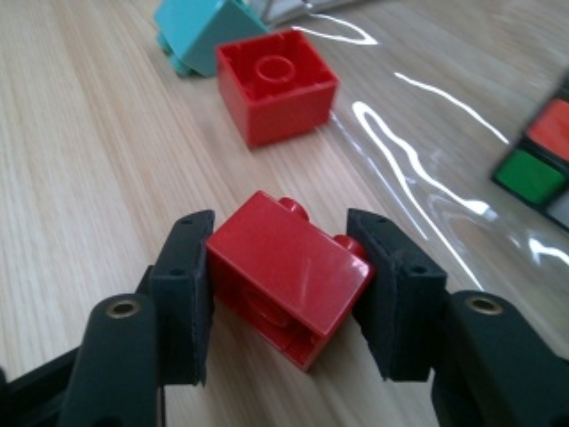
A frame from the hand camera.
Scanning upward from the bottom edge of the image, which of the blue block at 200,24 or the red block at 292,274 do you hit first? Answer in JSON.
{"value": "the red block"}
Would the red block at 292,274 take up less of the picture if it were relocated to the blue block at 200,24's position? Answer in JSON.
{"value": "yes"}
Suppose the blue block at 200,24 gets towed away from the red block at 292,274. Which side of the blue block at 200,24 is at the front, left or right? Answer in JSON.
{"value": "left"}
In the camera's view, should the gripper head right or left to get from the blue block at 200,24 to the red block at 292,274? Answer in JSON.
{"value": "right"}
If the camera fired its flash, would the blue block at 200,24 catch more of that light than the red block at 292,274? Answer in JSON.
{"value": "no"}
